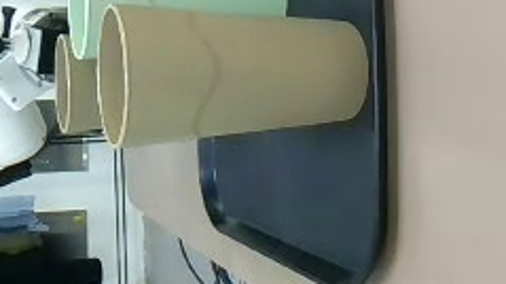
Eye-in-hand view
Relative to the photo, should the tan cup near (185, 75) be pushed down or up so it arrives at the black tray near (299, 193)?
down

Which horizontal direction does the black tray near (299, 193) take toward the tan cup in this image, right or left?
left

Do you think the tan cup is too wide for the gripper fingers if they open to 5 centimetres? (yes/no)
Yes

